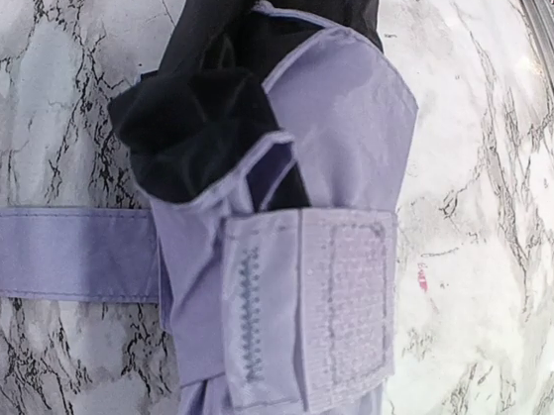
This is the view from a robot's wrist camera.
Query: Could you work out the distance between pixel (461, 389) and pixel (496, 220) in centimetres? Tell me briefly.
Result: Looks like 8.4 cm.
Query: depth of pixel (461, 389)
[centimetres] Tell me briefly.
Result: 12.5 cm from the camera.
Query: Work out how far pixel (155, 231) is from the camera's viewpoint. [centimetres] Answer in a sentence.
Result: Pixel (155, 231) sits about 10.1 cm away.
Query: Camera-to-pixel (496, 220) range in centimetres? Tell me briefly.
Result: Roughly 14.2 cm from the viewpoint.
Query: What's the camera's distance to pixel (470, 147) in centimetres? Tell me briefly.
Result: Approximately 14.3 cm.
